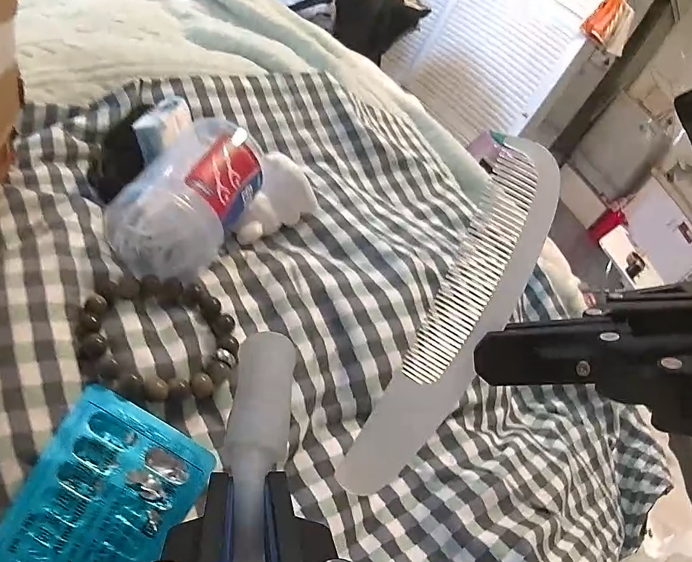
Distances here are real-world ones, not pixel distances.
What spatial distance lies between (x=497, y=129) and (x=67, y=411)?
8.414 ft

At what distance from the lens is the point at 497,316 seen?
0.504 ft

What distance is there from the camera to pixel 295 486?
0.674ft

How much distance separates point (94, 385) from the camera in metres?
0.166

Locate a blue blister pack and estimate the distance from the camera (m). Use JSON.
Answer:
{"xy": [97, 500], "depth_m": 0.143}

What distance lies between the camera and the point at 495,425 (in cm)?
29.3

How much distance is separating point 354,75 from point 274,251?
37.1 centimetres

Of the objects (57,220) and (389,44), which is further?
(389,44)

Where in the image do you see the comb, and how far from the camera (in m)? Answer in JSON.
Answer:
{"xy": [478, 319], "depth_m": 0.155}

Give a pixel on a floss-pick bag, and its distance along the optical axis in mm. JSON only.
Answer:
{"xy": [188, 202], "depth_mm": 207}

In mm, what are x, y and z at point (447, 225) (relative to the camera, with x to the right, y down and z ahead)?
(92, -52, 399)

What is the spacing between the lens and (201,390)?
19.4cm

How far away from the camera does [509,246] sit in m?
0.157

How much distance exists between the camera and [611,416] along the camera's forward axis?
326 mm

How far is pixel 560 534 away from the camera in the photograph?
21.8cm

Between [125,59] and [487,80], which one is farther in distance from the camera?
[487,80]

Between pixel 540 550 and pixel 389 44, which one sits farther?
pixel 389 44

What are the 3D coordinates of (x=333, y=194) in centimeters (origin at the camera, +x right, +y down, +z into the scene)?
(-0.8, -6.9, 35.8)

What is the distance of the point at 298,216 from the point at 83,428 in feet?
0.663

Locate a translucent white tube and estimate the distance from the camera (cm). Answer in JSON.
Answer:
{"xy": [256, 398], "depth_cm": 12.9}

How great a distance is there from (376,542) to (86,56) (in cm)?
42.2

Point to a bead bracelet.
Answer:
[152, 340]
